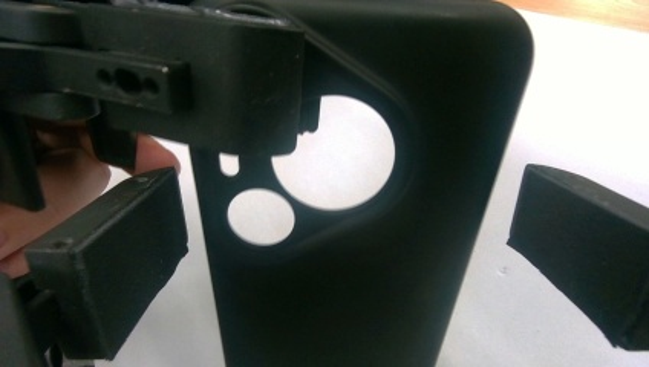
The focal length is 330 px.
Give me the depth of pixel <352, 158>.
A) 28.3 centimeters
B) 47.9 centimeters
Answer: A)
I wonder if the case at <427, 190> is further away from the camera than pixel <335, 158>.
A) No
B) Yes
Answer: A)
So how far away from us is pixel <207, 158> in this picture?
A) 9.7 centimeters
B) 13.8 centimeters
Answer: A)
